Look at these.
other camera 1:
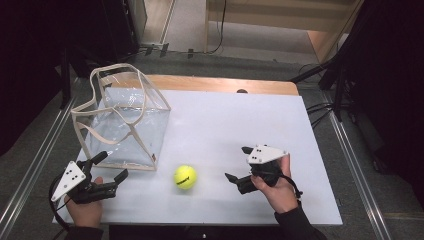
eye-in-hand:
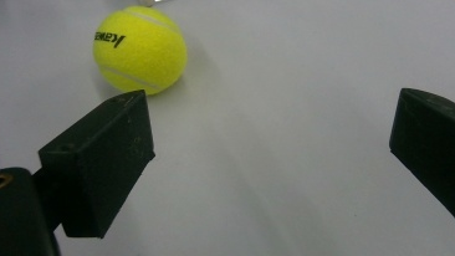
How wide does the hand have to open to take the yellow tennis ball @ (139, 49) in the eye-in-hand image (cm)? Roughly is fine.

6

